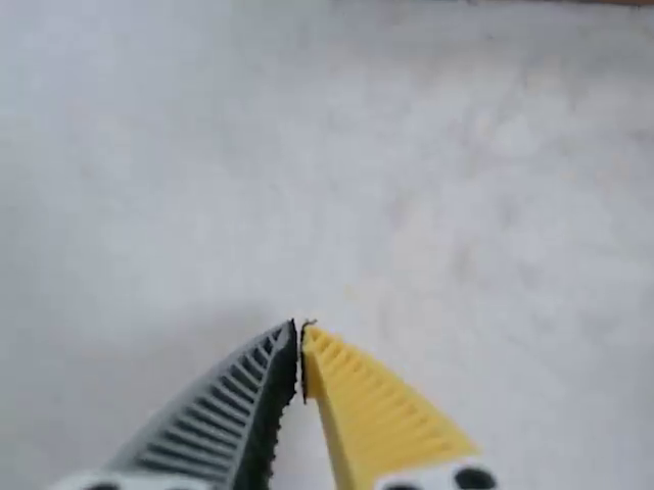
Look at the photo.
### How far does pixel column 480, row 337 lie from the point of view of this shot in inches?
roughly 5.6 inches

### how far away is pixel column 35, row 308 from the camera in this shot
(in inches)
roughly 5.7 inches

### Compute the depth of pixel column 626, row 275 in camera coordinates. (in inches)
roughly 5.7 inches

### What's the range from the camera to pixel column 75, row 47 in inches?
roughly 6.4 inches

